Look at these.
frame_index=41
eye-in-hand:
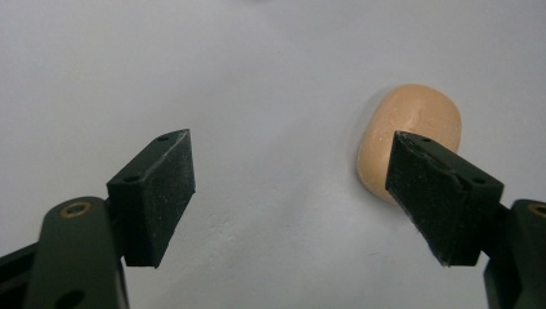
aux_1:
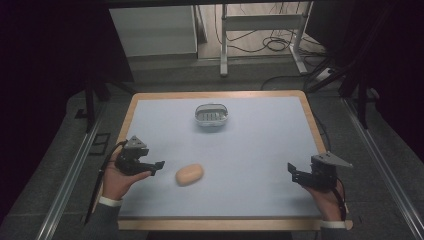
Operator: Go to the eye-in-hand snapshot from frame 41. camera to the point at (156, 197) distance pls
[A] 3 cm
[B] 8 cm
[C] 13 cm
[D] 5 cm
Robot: B
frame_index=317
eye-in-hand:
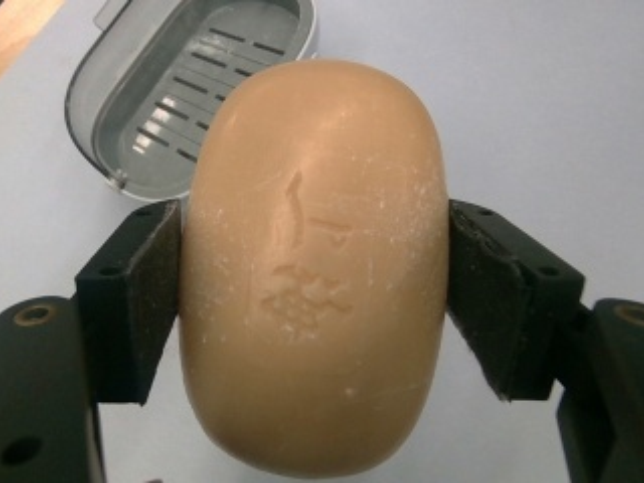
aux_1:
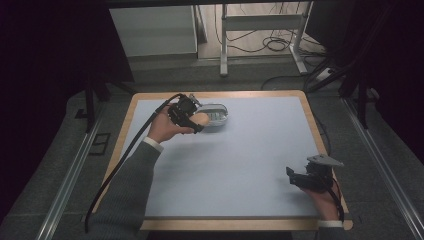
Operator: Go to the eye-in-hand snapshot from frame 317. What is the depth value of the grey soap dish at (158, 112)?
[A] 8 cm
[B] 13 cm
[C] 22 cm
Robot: C
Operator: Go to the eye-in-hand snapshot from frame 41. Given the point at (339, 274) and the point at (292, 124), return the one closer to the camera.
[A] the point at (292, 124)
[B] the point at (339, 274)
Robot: B
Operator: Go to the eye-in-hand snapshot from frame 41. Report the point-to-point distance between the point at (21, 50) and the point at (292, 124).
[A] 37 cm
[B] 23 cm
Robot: B
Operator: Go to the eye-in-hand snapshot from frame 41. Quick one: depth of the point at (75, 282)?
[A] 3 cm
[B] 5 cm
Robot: B
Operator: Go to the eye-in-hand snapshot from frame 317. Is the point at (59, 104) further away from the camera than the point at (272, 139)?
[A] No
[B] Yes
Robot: B
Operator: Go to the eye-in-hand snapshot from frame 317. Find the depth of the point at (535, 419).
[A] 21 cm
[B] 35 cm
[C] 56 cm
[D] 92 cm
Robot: A
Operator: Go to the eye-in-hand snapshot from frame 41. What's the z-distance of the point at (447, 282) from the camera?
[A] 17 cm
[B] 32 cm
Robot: A
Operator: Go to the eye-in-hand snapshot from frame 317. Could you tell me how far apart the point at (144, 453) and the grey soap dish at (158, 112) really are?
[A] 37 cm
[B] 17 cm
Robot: B
